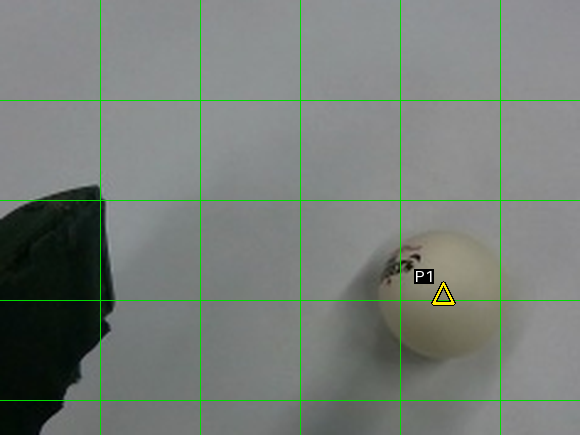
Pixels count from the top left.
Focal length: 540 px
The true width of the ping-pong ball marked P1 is 1.6 inches.
